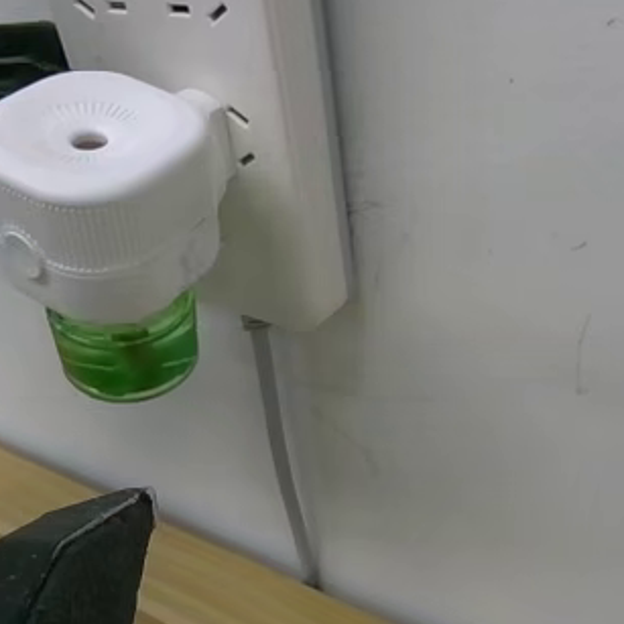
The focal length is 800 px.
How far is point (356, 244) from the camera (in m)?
0.286
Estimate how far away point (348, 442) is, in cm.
36.1
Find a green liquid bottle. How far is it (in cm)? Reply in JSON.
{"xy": [116, 362], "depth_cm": 23.0}
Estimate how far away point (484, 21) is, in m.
0.217
